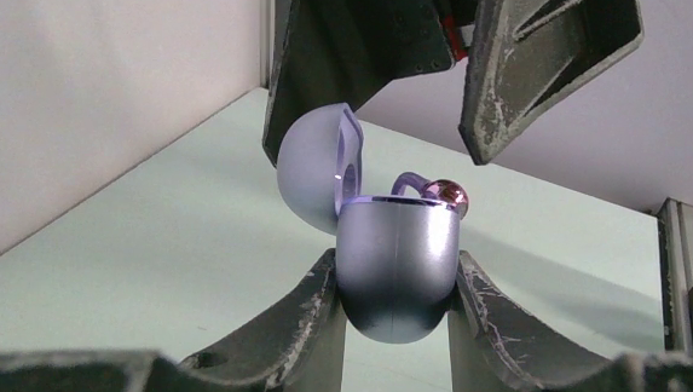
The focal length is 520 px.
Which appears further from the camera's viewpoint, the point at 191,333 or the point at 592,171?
the point at 592,171

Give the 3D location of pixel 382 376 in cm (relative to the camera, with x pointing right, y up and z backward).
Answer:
(0.5, -2.4, -7.0)

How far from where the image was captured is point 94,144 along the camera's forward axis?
0.669 m

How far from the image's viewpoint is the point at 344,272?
12.6cm

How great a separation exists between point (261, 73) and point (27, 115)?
446 millimetres

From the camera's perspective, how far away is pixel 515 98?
5.59 inches

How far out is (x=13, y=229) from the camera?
23.82 inches

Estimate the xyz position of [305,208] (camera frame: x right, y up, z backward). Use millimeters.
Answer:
(-11, -4, -148)

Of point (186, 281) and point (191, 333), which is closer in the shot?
point (191, 333)

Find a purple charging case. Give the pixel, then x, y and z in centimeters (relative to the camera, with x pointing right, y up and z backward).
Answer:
(397, 269), at (1.2, -1.7, -12.3)

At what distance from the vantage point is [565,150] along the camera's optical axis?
827 mm

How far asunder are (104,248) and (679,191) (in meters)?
0.823

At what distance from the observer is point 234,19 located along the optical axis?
0.838 metres

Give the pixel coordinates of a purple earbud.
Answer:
[446, 194]

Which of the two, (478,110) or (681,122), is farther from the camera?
(681,122)

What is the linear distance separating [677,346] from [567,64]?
21.80 inches

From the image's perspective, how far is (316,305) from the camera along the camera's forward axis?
0.105 metres

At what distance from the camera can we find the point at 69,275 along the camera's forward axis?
0.579 m

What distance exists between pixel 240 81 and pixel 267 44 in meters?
0.093
